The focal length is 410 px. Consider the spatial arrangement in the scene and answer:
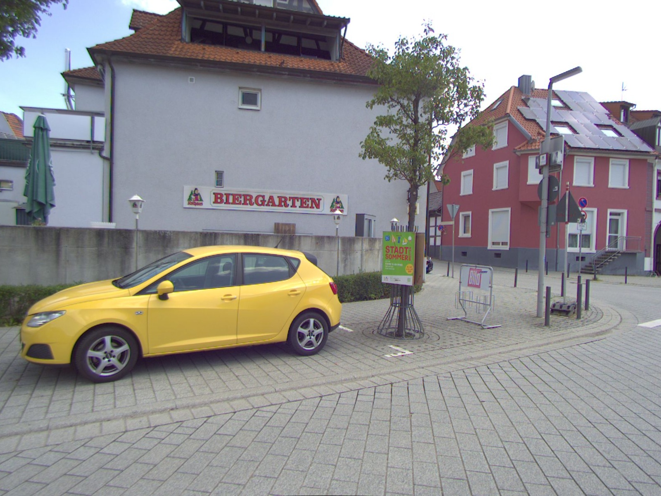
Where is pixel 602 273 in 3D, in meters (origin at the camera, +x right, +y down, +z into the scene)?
(16.01, 1.42, 23.95)

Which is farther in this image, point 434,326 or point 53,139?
point 53,139

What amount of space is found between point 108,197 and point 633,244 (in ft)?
102

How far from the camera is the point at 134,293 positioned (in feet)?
15.1

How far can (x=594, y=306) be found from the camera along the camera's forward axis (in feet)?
34.2

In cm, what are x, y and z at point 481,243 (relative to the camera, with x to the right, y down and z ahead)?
(1139, -35, 3075)

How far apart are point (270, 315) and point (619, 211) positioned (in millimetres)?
30050

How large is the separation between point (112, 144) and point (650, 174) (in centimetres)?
3245

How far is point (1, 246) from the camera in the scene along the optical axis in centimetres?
739

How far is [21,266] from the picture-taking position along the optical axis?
7546mm

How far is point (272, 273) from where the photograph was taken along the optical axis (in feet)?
17.7

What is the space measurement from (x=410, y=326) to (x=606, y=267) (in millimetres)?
24519

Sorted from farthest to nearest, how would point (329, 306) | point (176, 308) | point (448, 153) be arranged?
point (448, 153) > point (329, 306) > point (176, 308)

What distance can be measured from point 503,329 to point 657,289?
1216 centimetres

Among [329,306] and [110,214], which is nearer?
[329,306]

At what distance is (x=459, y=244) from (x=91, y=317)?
104 ft

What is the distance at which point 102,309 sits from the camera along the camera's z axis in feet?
14.2

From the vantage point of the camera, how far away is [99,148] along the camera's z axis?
14.0 meters

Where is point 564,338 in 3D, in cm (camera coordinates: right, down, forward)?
(406, 150, 705)

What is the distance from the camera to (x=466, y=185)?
3265cm

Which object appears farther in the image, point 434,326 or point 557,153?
point 557,153

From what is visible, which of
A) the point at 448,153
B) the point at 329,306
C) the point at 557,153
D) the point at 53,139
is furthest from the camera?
the point at 53,139

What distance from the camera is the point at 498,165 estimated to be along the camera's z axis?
29.4 metres
